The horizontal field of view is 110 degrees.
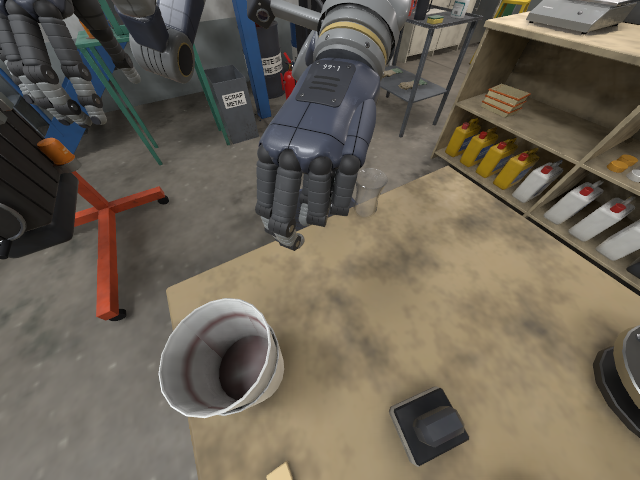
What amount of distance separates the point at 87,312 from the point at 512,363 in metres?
1.776

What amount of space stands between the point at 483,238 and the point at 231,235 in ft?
4.616

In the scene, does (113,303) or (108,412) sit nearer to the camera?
(108,412)

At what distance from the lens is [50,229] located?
88.3cm

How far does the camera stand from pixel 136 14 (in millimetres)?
383

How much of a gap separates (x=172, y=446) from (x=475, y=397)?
1.169 m

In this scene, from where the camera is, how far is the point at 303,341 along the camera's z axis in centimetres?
32.5

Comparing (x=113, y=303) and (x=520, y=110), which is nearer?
(x=113, y=303)

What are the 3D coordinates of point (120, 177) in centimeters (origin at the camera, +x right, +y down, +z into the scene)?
(-165.5, -51.8, 188.1)

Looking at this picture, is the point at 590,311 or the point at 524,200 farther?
the point at 524,200

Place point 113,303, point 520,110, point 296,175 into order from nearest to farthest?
1. point 296,175
2. point 113,303
3. point 520,110

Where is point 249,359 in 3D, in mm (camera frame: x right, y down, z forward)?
(-85, 143, 272)

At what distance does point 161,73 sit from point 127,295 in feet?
4.165

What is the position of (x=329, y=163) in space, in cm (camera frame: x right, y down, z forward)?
(0.6, -5.1, 15.2)

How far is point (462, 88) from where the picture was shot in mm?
1532

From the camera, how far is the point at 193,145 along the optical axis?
214.5 cm

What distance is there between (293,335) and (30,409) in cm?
148.6

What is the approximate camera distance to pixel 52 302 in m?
1.253

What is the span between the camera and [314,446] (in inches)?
10.22

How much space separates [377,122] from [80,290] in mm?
2689

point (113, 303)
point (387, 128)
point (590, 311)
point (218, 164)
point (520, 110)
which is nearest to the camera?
point (590, 311)

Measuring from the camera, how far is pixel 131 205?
1559mm

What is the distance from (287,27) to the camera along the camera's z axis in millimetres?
2823
